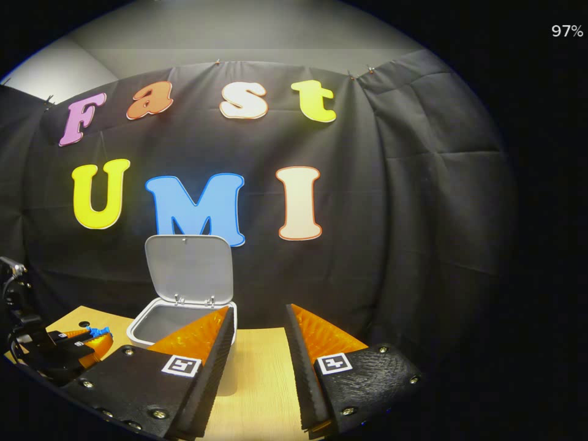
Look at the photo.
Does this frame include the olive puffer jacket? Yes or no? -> No
the spot at 301,294 further than 40cm from cam
Yes or no? -> Yes
Let me know whether the spot at 277,290 is farther from the camera than 100cm. Yes or no? -> No
